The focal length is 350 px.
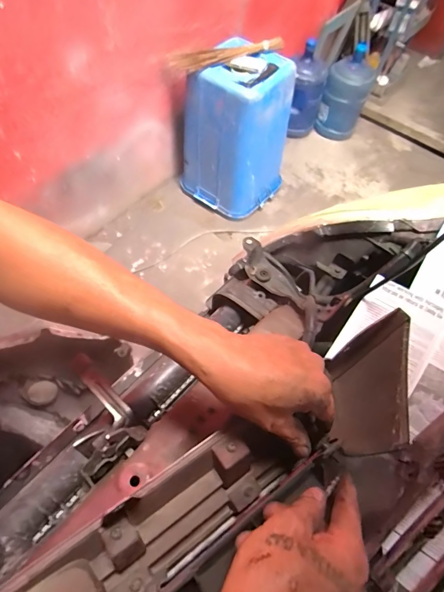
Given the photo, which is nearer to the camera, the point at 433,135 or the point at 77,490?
the point at 77,490

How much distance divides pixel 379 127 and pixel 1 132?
2034 millimetres

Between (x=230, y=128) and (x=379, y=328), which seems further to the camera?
(x=230, y=128)

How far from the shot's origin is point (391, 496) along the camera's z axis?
1.184 ft

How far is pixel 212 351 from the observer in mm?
288

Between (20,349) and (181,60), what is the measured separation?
47.06 inches

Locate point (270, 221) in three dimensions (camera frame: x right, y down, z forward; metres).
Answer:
(0.250, -0.380, 1.813)

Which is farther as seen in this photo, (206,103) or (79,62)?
(206,103)

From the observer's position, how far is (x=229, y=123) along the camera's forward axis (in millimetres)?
1425

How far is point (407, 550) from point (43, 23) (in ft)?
4.648

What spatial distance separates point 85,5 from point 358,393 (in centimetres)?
132.4

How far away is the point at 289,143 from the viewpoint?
2068mm

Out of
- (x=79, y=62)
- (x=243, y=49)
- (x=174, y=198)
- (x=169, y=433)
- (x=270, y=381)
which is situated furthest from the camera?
(x=174, y=198)

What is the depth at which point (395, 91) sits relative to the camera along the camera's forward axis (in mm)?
2312

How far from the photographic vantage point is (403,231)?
549mm

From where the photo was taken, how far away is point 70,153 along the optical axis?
1.356m

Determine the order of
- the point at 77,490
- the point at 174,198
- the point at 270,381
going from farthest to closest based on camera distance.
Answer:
the point at 174,198
the point at 77,490
the point at 270,381

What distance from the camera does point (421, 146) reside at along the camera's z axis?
2.071m

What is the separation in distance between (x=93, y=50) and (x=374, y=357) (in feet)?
4.291

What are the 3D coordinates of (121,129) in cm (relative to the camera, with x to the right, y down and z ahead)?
(-41.6, -68.9, 146.3)

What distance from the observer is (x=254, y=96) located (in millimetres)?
1296

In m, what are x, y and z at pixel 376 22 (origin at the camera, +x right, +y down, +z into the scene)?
(0.865, -1.533, 1.985)

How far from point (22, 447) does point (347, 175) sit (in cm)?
201.9
